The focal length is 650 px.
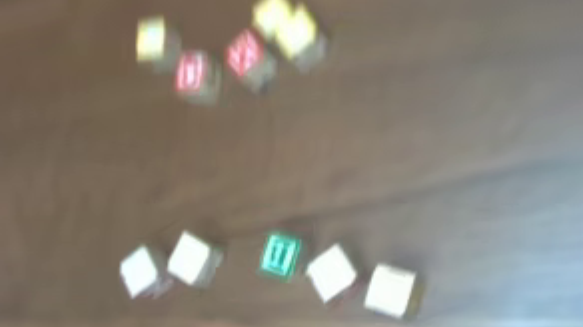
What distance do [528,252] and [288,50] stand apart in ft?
0.842

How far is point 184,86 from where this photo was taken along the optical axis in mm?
594

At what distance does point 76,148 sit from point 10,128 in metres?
0.101

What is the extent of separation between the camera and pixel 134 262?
0.566m

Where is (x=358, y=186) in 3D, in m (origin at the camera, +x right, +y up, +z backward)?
(0.056, -0.019, -0.528)

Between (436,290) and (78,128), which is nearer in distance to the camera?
(436,290)

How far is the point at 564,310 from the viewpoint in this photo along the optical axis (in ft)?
1.432

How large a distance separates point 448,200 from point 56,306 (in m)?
0.384

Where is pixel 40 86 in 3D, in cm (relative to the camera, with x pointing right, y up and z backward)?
(-26.7, 8.2, -71.7)

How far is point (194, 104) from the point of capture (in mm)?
622

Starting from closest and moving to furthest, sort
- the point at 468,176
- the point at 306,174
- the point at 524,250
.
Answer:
the point at 524,250, the point at 468,176, the point at 306,174

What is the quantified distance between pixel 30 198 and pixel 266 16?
1.022ft

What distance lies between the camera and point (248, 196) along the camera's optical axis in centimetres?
57.0

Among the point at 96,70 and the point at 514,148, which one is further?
the point at 96,70

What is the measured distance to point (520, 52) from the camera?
19.63 inches

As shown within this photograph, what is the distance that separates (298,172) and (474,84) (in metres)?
0.163

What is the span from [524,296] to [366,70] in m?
0.226

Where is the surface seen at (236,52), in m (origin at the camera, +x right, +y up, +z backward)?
(-0.047, 0.097, -0.577)

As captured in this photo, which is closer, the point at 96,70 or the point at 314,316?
the point at 314,316

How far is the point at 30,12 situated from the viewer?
75.6 cm

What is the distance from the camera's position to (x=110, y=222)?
627 millimetres

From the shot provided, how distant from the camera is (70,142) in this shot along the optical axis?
0.676 meters

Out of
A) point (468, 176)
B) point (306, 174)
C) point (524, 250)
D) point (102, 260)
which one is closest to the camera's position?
point (524, 250)
